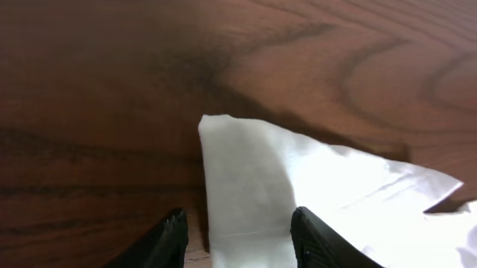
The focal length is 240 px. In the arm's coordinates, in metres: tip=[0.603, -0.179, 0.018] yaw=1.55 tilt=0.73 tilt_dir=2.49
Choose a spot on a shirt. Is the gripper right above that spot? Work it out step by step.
Shirt: at (246, 171)
Going straight down, the gripper lands at: (217, 210)
Error right in the image ≈ 0.014 m
Error up in the image ≈ 0.018 m
Image right, in the arm's axes = (cos(yaw), sin(yaw)) = (cos(1.55), sin(1.55)) = (0.021, 1.000)
Image up, in the arm's axes = (-sin(yaw), cos(yaw)) = (-1.000, 0.021)
Move = error right × image right + error up × image up = 0.014 × (0.021, 1.000) + 0.018 × (-1.000, 0.021) = (-0.018, 0.014) m
New position = tip + move = (0.603, -0.179) + (-0.018, 0.014) = (0.585, -0.165) m
Distance to move = √((-0.018)² + 0.014²) = 0.023 m
Lined up (within 0.02 m)? 0.023 ≥ 0.02, so no
